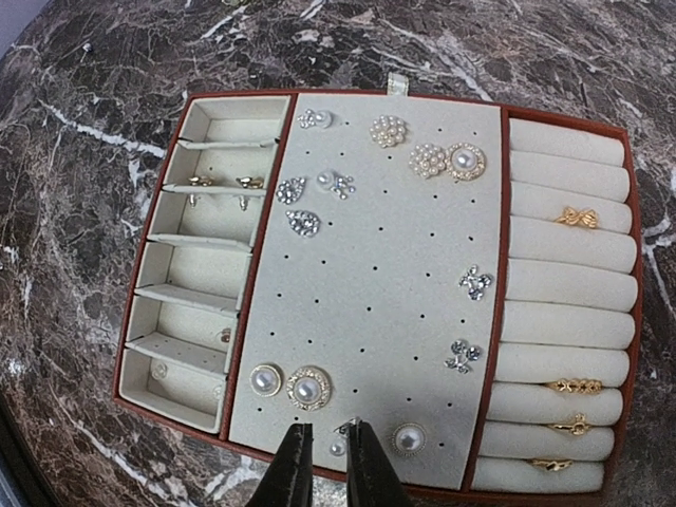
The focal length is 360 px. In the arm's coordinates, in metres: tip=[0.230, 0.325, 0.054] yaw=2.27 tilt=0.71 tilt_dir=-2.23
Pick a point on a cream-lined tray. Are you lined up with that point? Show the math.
Cream-lined tray: at (362, 303)
Going straight down, the gripper lands at: (341, 421)
Error right in the picture ≈ 0.008 m
Error up in the picture ≈ 0.042 m
Picture right, in the arm's axes = (cos(yaw), sin(yaw)) = (cos(2.27), sin(2.27)) = (-0.644, 0.765)
Picture up, in the arm's axes = (-sin(yaw), cos(yaw)) = (-0.765, -0.644)
Move = error right × picture right + error up × picture up = 0.008 × (-0.644, 0.765) + 0.042 × (-0.765, -0.644) = (-0.037, -0.021) m
Target = tip + move = (0.230, 0.325) + (-0.037, -0.021) = (0.193, 0.304) m
Distance to move = √((-0.037)² + (-0.021)²) = 0.043 m
Lined up (within 0.02 m)? 0.043 ≥ 0.02, so no
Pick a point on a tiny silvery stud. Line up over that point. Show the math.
Tiny silvery stud: at (311, 118)
Going straight down, the gripper lands at: (341, 421)
Error right in the picture ≈ -0.010 m
Error up in the picture ≈ 0.117 m
Picture right, in the arm's axes = (cos(yaw), sin(yaw)) = (cos(2.27), sin(2.27)) = (-0.644, 0.765)
Picture up, in the arm's axes = (-sin(yaw), cos(yaw)) = (-0.765, -0.644)
Move = error right × picture right + error up × picture up = -0.010 × (-0.644, 0.765) + 0.117 × (-0.765, -0.644) = (-0.083, -0.083) m
Target = tip + move = (0.230, 0.325) + (-0.083, -0.083) = (0.147, 0.242) m
Distance to move = √((-0.083)² + (-0.083)²) = 0.117 m
Lined up to begin with (within 0.02 m)? 0.117 ≥ 0.02, so no
